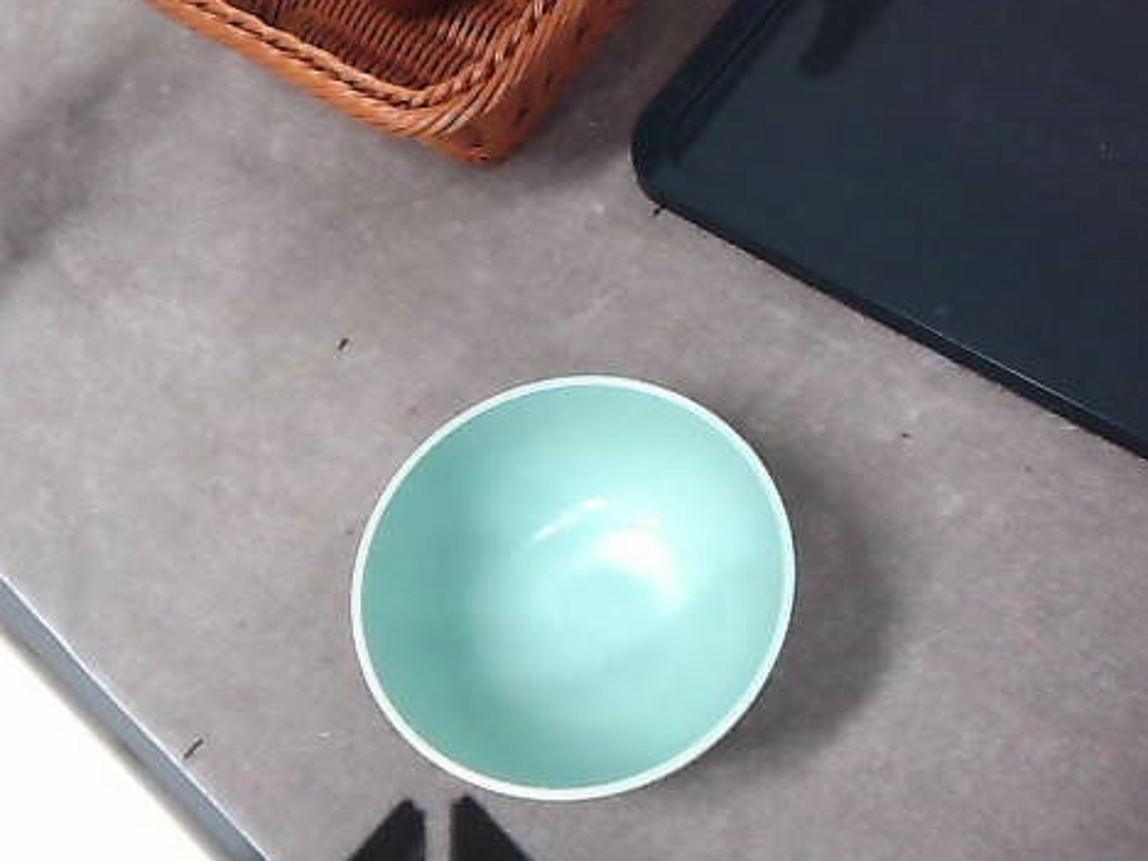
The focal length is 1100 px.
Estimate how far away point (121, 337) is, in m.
0.452
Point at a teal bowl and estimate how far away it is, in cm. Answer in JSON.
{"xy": [577, 587], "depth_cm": 35.4}
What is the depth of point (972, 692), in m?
0.305
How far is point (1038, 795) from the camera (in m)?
0.291
